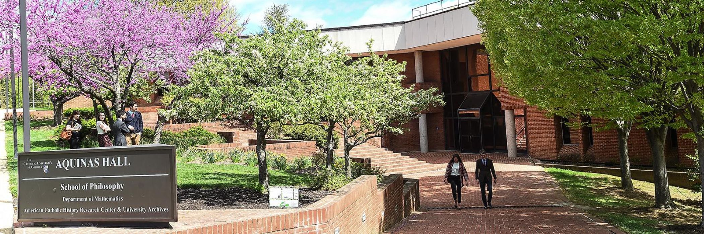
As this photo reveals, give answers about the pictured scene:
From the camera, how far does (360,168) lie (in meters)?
15.1

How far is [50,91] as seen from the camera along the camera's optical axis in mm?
17062

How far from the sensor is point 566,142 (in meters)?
25.5

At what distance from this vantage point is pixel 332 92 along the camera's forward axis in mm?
9375

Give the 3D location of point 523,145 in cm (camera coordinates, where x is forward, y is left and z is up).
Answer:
(2966, -949, -159)

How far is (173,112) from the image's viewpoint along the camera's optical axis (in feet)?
29.8

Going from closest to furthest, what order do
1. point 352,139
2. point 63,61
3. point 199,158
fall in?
point 63,61 < point 199,158 < point 352,139

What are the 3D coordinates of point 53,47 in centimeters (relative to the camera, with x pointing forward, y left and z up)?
(1221, 682, 158)

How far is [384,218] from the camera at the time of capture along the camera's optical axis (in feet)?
35.8

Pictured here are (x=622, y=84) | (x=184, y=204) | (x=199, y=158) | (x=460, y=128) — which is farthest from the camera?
(x=460, y=128)

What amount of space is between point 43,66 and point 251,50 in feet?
23.0

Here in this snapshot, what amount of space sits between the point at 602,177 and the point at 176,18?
15.4 meters

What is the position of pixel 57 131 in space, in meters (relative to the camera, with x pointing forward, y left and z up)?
(19.30, 10.61, -0.53)

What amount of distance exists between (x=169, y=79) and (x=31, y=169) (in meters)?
11.7

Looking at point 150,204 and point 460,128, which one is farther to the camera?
point 460,128

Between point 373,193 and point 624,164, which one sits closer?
point 373,193

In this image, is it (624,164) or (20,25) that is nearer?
(20,25)

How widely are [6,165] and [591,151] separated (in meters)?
21.9

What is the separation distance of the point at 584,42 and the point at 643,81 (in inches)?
51.1

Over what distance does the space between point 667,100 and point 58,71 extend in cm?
1393

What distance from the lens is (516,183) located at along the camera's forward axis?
18.1m

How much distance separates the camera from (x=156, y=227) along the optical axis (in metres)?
5.68

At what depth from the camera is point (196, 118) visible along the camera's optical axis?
8992 mm
